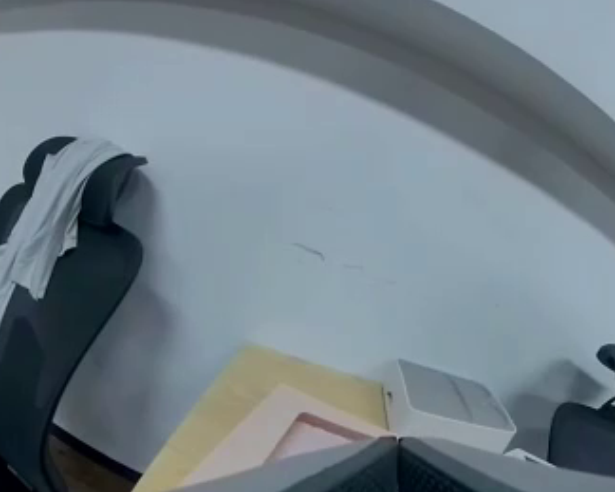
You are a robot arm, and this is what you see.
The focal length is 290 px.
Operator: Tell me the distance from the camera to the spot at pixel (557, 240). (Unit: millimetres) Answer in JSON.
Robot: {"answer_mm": 540}
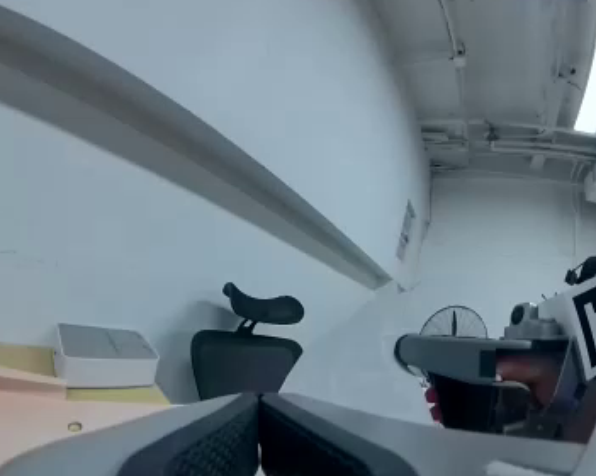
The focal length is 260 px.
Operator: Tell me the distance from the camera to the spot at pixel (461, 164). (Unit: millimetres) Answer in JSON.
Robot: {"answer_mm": 3212}
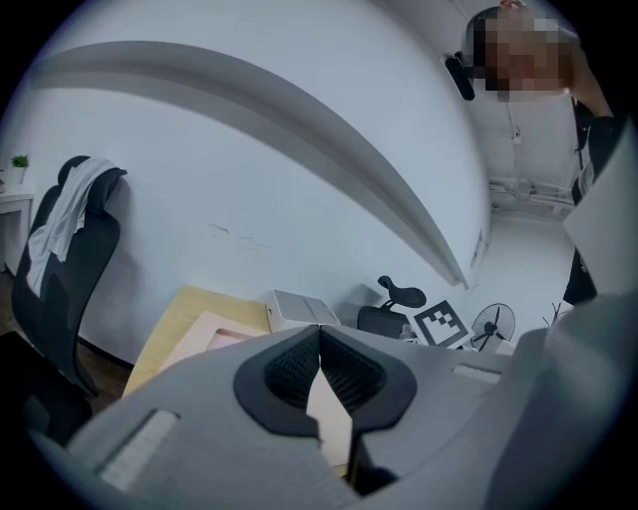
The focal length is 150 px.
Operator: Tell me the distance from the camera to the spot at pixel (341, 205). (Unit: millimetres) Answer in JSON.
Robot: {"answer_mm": 681}
